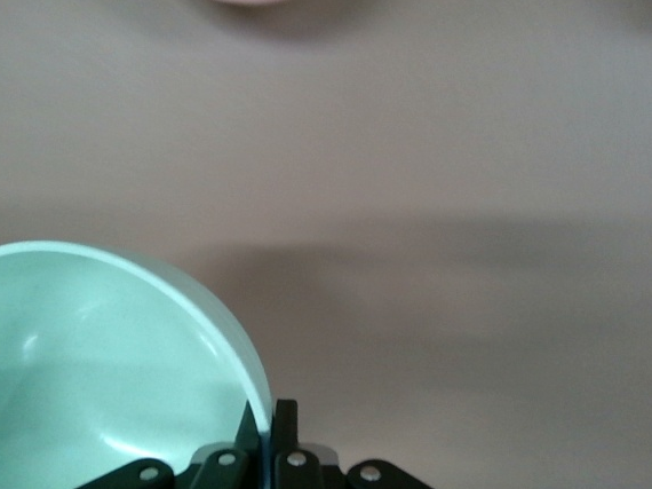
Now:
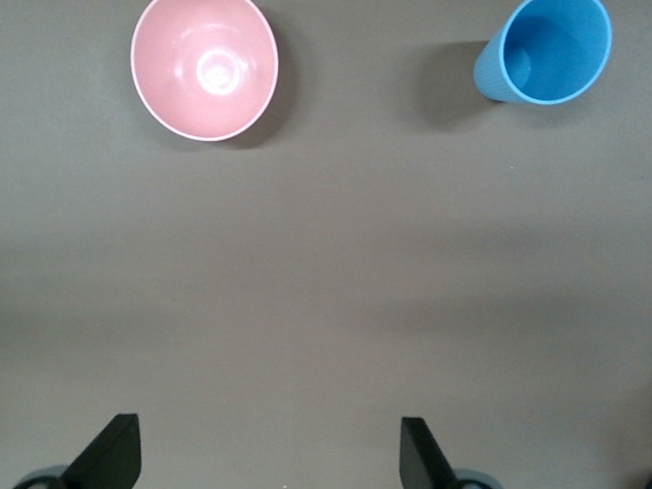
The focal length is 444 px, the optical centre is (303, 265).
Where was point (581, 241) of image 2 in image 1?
out of view
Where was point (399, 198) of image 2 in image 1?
[579, 164]
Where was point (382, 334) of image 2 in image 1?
[504, 410]
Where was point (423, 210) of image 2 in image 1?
[621, 190]
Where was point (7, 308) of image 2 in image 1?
out of view
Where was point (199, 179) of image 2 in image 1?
[192, 98]
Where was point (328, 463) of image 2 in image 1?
out of view
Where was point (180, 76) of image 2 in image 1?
out of view
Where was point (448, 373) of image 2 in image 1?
[609, 481]
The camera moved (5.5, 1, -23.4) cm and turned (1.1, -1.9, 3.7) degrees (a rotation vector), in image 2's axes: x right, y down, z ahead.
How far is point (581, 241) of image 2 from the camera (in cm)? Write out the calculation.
Match in image 1: out of view, so can't triangulate
Estimated depth: about 47.4 cm
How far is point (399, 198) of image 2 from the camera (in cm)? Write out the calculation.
Match in image 1: (579, 164)
Lens distortion: small
Without the rotation = (579, 164) rotated by (-1.1, 1.9, -3.7) degrees = (591, 153)
Parallax in x = 591 - 399 = 192 px
Pixels from centre = 591 - 303 = 288 px
Depth = (focal length * move right - pixels from centre * move ahead) / parallax = (444 * 5.5 - 288 * (-23.4)) / 192 = (2442 - (-6739.2)) / 192 = 9181.2 / 192 = 47.8 cm
